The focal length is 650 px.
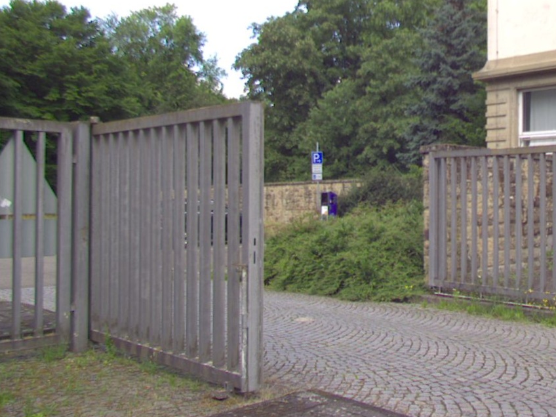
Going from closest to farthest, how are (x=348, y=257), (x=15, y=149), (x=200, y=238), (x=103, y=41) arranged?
1. (x=200, y=238)
2. (x=15, y=149)
3. (x=348, y=257)
4. (x=103, y=41)

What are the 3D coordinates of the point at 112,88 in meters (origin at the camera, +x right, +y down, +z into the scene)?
(-12.70, -9.15, 54.12)

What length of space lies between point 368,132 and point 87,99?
23.9m

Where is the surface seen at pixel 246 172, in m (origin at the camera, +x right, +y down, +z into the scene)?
(-0.22, -0.26, 4.90)

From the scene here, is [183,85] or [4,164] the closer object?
[4,164]

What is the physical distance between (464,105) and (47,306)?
17.4 m

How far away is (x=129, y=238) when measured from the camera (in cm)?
630

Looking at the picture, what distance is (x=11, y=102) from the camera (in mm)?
52063

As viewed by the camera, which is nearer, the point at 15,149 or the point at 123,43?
the point at 15,149

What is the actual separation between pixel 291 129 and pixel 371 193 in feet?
112

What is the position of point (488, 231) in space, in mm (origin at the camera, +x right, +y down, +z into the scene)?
(3109, 341, 9376)

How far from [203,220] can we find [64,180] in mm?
2027

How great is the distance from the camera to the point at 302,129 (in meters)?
48.8

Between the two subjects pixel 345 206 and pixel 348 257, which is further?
pixel 345 206

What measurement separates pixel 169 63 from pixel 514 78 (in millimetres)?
61381

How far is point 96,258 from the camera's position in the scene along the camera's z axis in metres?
6.97

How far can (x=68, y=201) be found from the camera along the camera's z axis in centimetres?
678

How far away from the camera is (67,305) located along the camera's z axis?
10666 millimetres

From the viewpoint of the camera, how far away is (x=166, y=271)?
5895 mm

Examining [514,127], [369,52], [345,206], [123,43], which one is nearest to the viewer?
[514,127]

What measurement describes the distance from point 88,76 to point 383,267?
157 ft

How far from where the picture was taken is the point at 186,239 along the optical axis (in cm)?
553

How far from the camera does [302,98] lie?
161 ft
